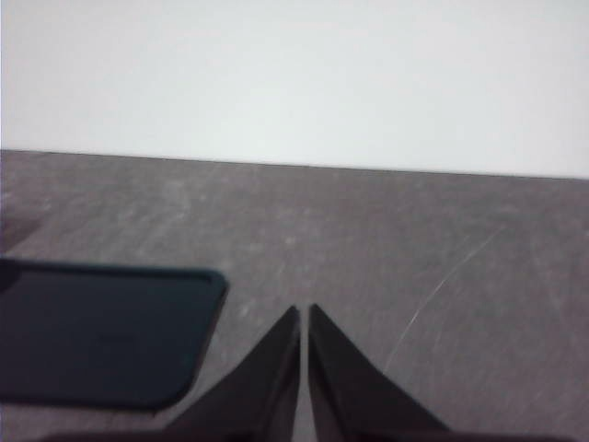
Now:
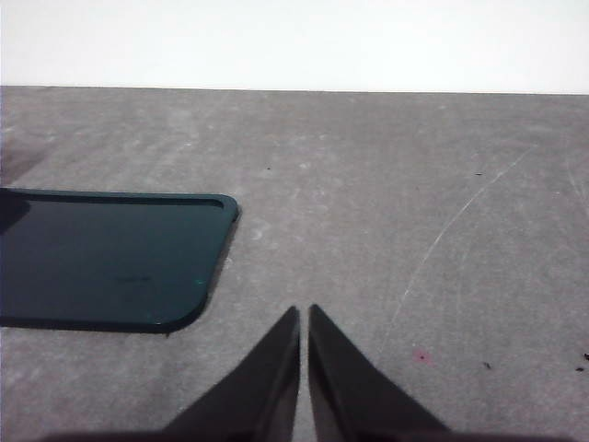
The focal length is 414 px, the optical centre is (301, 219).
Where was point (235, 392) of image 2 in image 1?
on the gripper
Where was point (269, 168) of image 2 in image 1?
[256, 242]
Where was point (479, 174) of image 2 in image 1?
[451, 253]
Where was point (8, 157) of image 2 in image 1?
[5, 225]
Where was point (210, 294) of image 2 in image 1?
[196, 373]
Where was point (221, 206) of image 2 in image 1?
[209, 281]
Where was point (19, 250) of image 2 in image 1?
[12, 323]
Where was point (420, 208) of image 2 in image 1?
[397, 287]
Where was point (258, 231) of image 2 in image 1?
[244, 307]
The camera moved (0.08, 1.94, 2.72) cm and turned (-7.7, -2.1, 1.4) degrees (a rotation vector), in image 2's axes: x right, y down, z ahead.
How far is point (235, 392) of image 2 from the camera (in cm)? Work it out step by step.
In image 1: it moves with the camera, so can't triangulate
Estimated depth ≈ 7.7 cm
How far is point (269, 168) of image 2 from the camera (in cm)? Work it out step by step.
In image 1: (256, 242)
Lens distortion: small
With the camera's turn undone = (256, 242) rotated by (7.7, 2.1, -1.4) degrees = (271, 187)
Parallax in y = 187 - 168 = 19 px
Pixels from centre = 187 - 219 = -32 px
Depth = (focal length × move down - pixels from centre × move ahead) / parallax = (414 × 1.94 - (-32) × 2.72) / 19 = (803.16 - (-87.04)) / 19 = 890.2 / 19 = 46.9 cm
